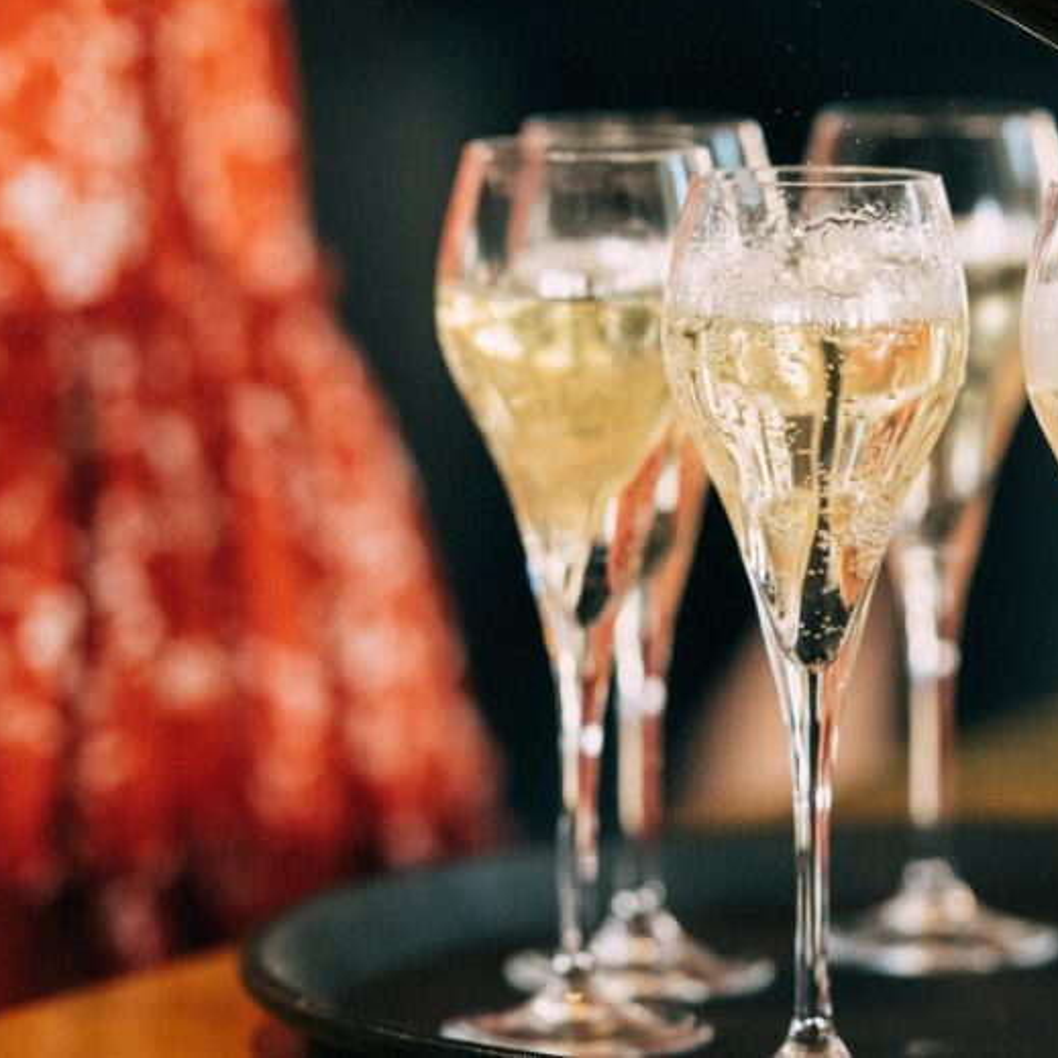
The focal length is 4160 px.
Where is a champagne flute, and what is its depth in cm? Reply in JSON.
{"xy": [645, 637], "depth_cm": 104.3}
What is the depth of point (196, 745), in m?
1.356
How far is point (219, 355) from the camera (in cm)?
137.3
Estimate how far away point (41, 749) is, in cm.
130.8
